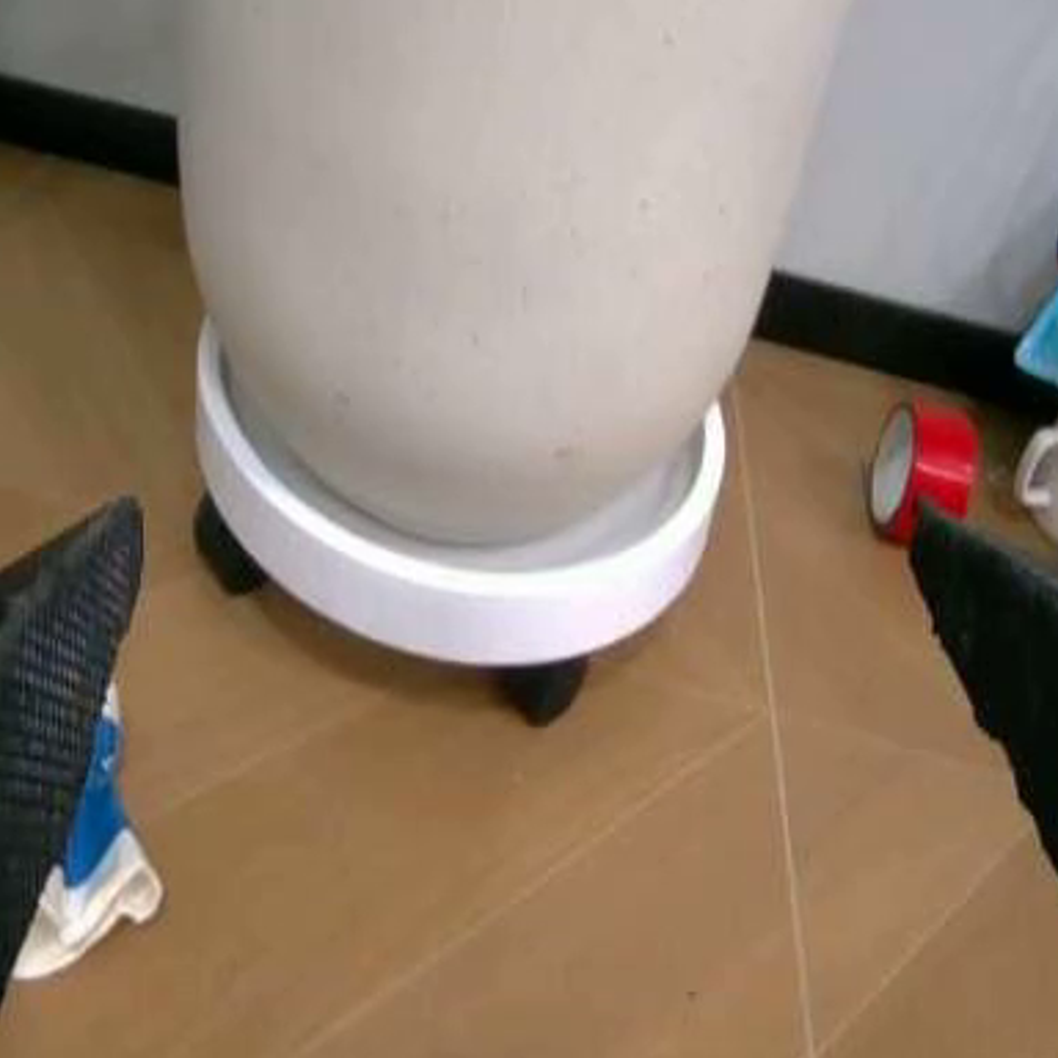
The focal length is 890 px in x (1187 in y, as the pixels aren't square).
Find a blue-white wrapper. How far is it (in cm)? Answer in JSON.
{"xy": [92, 847], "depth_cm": 47.1}
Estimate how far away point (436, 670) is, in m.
0.638
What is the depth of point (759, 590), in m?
0.735
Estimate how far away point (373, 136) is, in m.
0.418
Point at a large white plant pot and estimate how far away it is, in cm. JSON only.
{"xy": [494, 208], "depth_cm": 42.1}
